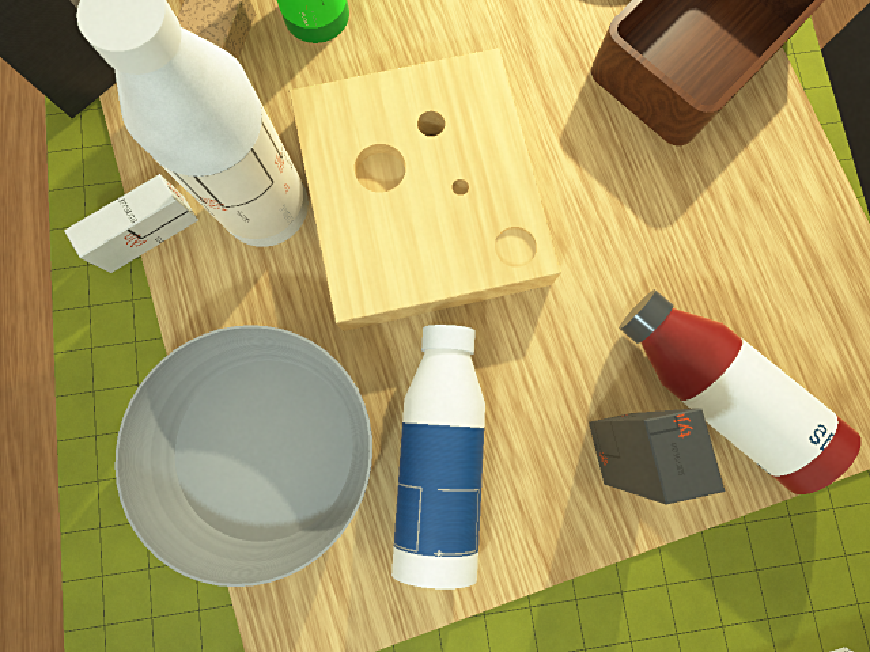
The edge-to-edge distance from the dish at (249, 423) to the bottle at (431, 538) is 0.016 m.
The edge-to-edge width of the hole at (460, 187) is 0.010 m.
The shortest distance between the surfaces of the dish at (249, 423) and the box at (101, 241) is 0.080 m.
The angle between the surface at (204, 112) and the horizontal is 67°.
